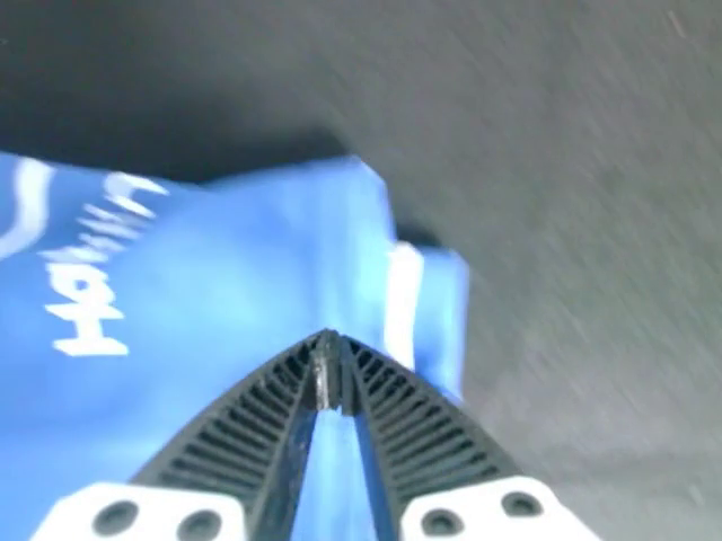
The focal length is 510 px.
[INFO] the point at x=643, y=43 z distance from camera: 18.4 centimeters.
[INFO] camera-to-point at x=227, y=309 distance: 18.6 centimeters.
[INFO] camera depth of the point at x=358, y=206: 18.4 centimeters.
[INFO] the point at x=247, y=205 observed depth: 18.3 centimeters.
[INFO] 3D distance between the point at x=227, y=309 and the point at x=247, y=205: 3.8 centimeters.
